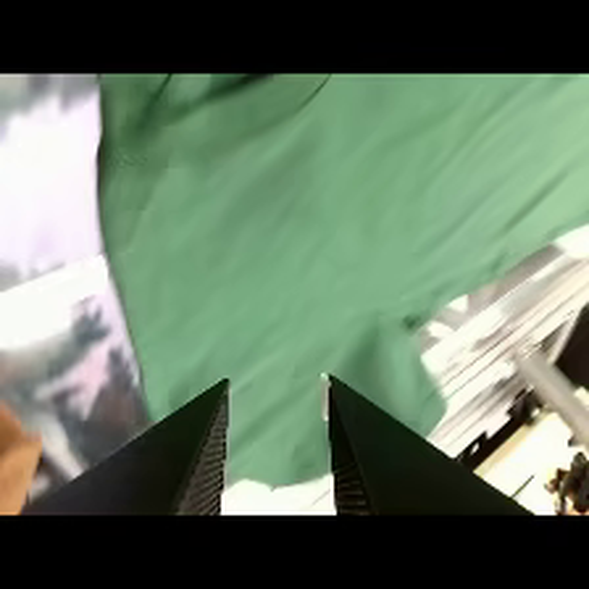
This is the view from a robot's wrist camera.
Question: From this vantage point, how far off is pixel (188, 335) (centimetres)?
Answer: Around 28.0cm.

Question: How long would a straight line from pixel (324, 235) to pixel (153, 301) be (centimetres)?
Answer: Around 9.7cm.

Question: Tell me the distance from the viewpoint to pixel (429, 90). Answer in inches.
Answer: Around 11.7in.

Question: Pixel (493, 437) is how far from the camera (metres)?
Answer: Around 0.841m.

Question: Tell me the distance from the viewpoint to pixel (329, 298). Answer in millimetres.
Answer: Around 345mm.

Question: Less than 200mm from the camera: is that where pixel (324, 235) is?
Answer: No.

